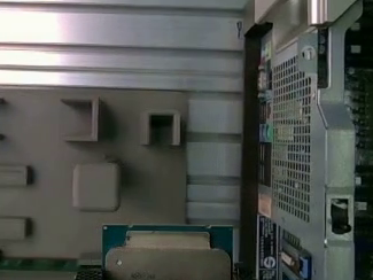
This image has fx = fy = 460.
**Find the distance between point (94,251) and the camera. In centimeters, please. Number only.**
41.6

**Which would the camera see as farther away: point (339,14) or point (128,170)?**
point (128,170)

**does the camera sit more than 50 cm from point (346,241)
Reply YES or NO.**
NO

